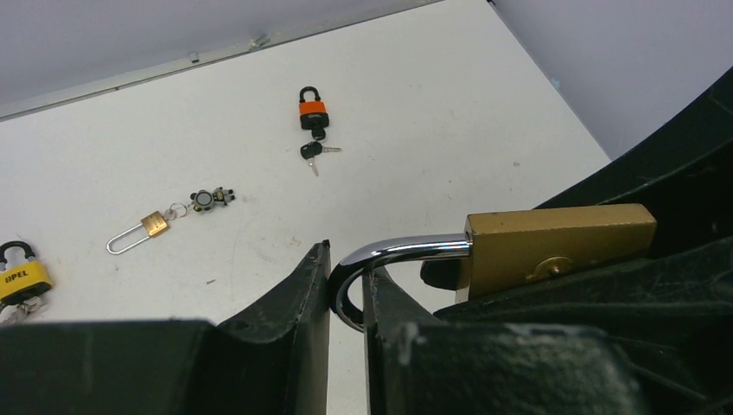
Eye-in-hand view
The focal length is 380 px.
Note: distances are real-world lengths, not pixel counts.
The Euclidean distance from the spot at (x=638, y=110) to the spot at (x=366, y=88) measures 48.3 cm.
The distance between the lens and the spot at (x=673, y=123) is 11.4 cm.
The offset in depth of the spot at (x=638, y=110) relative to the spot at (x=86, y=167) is 11.4 cm.
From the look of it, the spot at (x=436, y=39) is 73.3 cm from the camera.
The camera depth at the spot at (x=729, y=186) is 10.7 cm.
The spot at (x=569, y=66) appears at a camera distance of 73.7 cm.
